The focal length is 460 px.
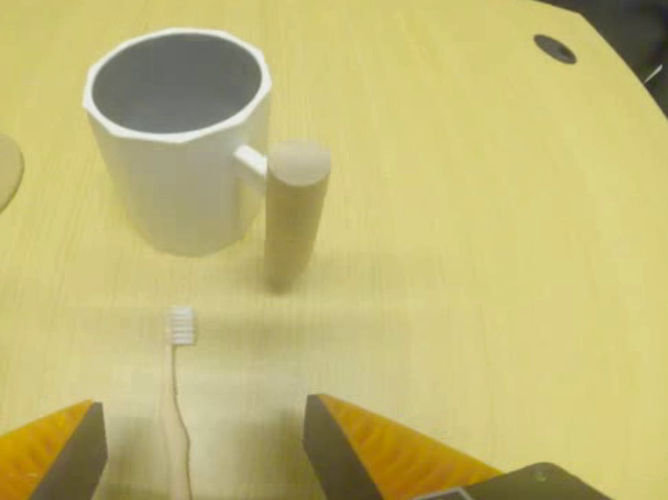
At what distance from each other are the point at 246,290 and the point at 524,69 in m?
0.38

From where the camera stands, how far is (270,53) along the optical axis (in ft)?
1.13

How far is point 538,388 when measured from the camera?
23.9cm

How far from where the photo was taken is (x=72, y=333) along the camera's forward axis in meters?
0.20

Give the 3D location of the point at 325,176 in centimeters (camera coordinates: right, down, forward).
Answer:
(-0.2, -2.8, 15.0)

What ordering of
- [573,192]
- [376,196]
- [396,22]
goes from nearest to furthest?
[376,196]
[573,192]
[396,22]

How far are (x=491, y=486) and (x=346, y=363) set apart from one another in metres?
0.15

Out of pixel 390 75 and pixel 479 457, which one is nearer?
pixel 479 457

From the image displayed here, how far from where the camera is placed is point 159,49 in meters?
0.18

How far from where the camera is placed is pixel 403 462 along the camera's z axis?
0.365 feet

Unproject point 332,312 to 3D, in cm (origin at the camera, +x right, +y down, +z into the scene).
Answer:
(0.0, 3.9, 24.1)

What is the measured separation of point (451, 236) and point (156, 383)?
0.653ft

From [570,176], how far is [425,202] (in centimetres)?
15.0

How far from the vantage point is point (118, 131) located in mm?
148

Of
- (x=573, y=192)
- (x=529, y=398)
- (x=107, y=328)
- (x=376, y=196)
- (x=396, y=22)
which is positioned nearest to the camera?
(x=107, y=328)

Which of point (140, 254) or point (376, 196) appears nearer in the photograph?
point (140, 254)

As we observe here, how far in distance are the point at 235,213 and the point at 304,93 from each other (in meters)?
0.16

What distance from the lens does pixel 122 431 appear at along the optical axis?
0.613ft

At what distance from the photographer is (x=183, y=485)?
179mm

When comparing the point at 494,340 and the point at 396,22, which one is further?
the point at 396,22

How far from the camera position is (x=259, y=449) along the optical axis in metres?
0.20

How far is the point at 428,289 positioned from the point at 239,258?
0.11 metres

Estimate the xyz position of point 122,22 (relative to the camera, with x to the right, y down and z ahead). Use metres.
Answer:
(-0.193, -0.255, 0.344)
